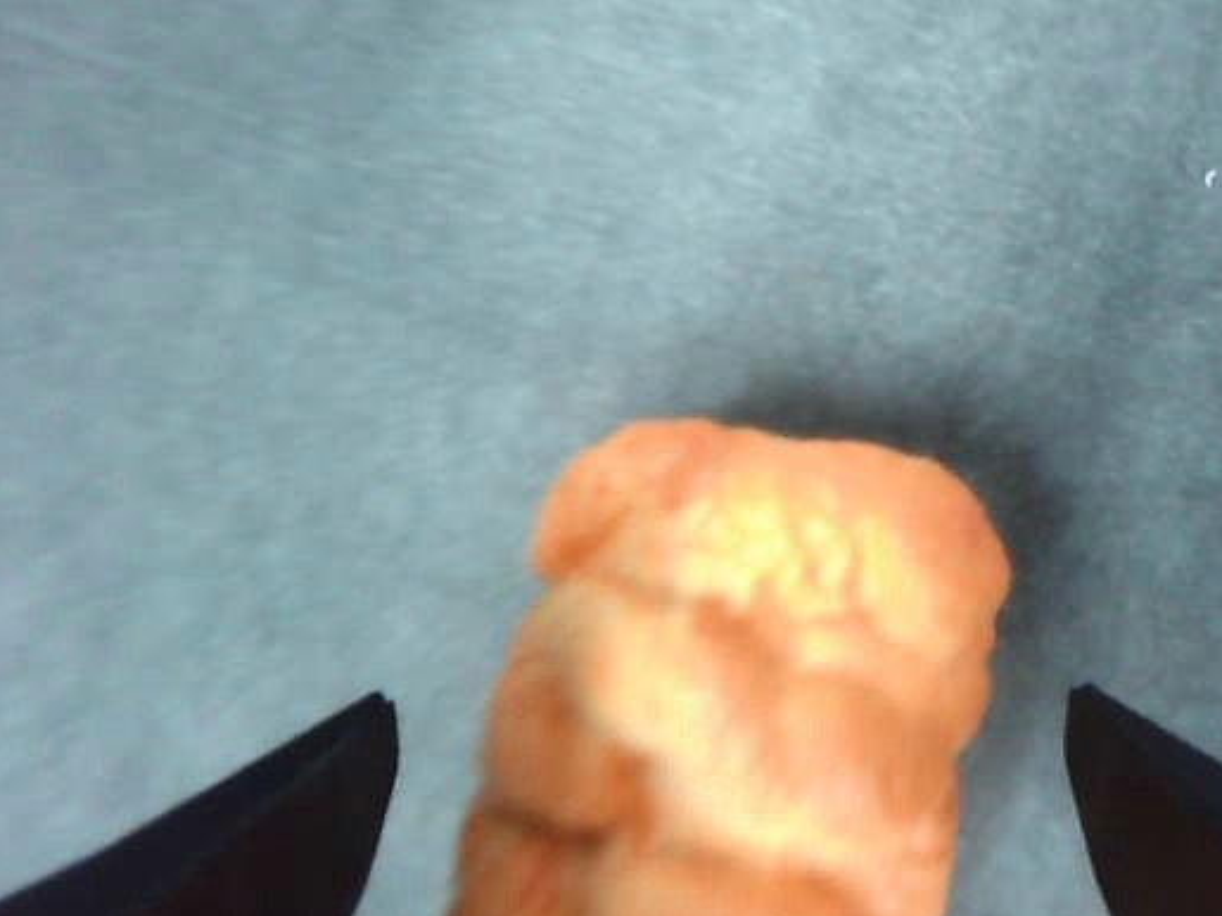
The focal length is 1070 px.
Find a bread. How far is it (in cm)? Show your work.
Position in the image: (746, 684)
Edge pixels: (491, 708), (958, 806)
Size in pixels = √((958 - 491)² + (806 - 708)²) = 477 px
Actual size ≈ 5.2 cm
Depth = focal length × actual size / size in pixels = 1070 × 5.2 / 477 = 11.7 cm
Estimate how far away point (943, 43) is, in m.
0.157
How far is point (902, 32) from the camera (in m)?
0.158
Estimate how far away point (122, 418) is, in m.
0.164
